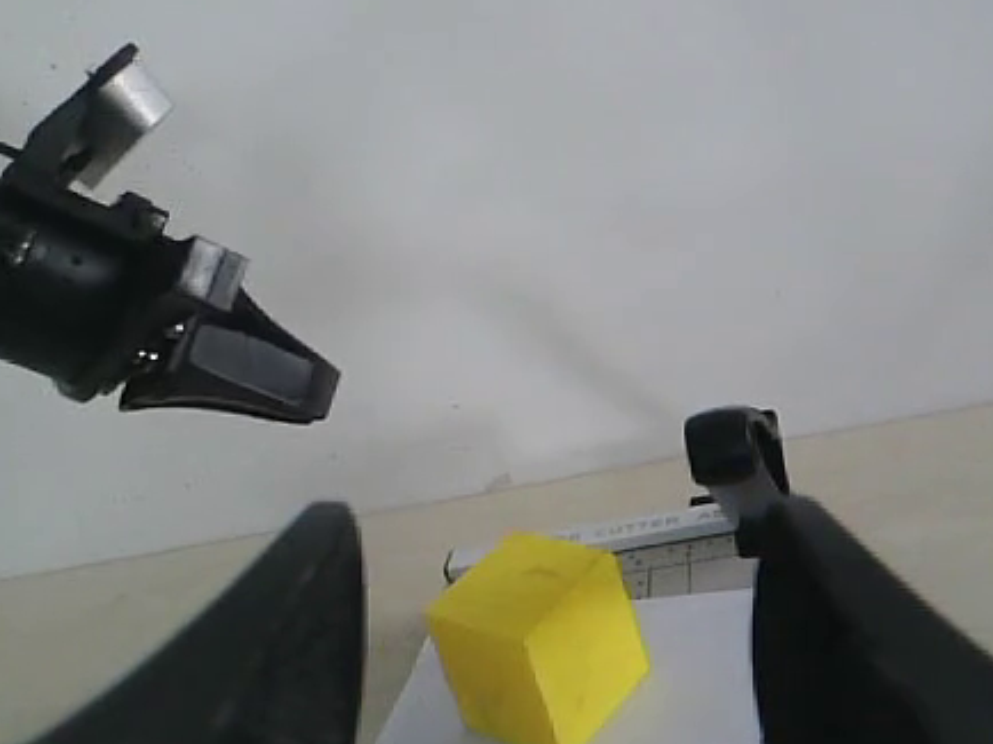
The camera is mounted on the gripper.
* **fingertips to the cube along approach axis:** 265 millimeters
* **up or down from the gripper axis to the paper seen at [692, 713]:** down
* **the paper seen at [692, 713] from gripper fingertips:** 382 millimeters
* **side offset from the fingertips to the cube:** 6 millimeters left
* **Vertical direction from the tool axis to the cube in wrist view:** down
